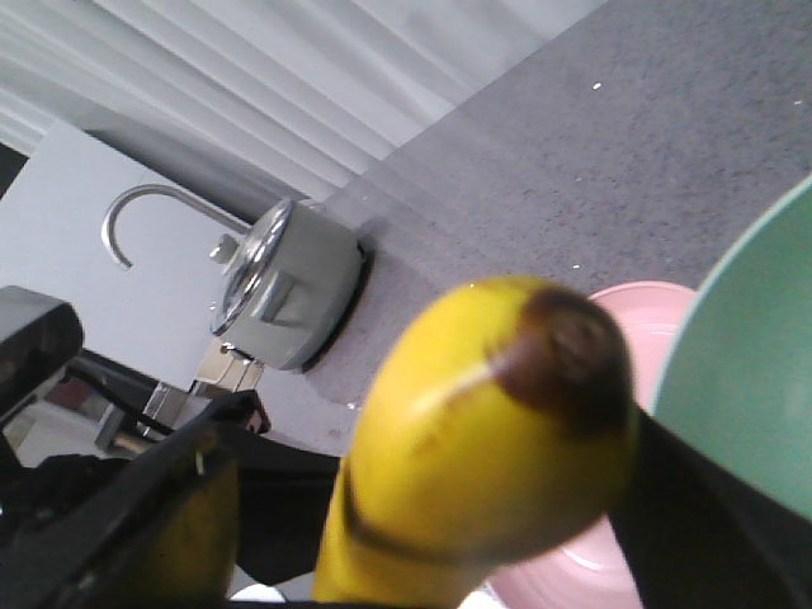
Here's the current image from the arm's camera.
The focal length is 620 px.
**Question:** The pink plate at pixel x=585, y=574 right of hand?
(1) No
(2) Yes
**Answer:** 2

**Question:** Looking at this wrist camera image, in which direction, left or right, would the green bowl at pixel x=733, y=396 have to be shifted to sit in line with the gripper?
(1) right
(2) left
**Answer:** 2

**Question:** Relative to the banana, which way is the green bowl at pixel x=733, y=396 in the photo: right or left?
(1) left
(2) right
**Answer:** 2

**Question:** With the banana as the fixed target, is the pink plate at pixel x=585, y=574 moved down or up in the image?
(1) up
(2) down
**Answer:** 1

**Question:** If the gripper were moved 17 centimetres forward, would its fingertips stop short of the green bowl at pixel x=733, y=396?
(1) Yes
(2) No
**Answer:** 2

**Question:** In the image, is the green bowl at pixel x=733, y=396 down or up with respect to the pink plate at pixel x=585, y=574?
(1) down
(2) up
**Answer:** 2

